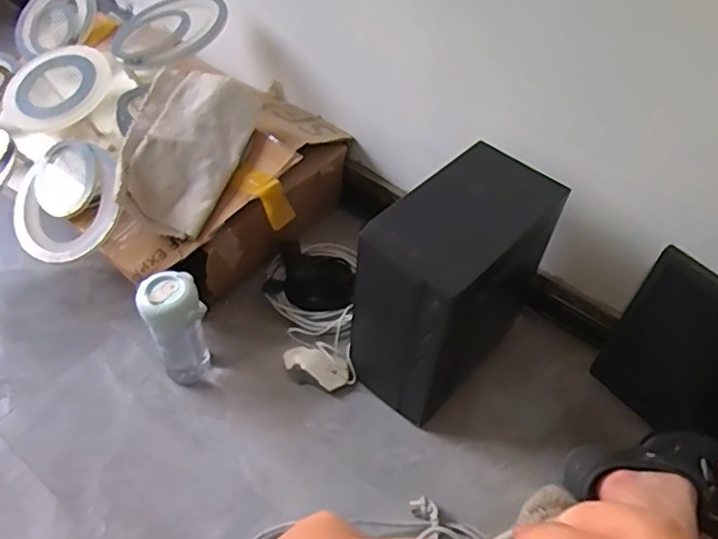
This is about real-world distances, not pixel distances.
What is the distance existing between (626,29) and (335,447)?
2.593ft

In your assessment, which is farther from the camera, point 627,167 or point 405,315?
point 627,167

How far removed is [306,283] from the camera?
1085 millimetres

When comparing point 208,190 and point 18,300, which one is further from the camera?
point 18,300

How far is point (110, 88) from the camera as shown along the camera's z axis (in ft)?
3.37

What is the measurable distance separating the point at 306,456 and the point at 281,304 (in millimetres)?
274

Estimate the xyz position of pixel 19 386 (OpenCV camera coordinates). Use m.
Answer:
(-0.553, 0.190, 0.980)

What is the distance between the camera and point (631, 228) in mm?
1009

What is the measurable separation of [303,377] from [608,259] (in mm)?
561

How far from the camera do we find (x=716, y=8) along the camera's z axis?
0.89 m

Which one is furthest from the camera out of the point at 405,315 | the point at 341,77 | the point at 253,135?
the point at 341,77

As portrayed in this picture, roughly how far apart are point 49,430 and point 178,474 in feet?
0.70

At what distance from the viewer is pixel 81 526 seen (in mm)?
865

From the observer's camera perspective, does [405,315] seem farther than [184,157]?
No

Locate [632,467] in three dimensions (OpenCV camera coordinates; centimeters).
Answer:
(35.0, 25.3, 76.8)

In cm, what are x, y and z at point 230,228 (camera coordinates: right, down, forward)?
(-21.2, -6.8, 99.0)

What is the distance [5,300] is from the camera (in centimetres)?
111.7

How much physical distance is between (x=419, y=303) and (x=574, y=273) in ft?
1.41

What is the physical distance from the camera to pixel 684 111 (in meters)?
0.94

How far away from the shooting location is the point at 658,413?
0.95m

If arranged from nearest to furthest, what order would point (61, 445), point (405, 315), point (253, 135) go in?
point (405, 315)
point (61, 445)
point (253, 135)

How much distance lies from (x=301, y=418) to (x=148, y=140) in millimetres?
511

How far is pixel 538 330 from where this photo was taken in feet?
3.52
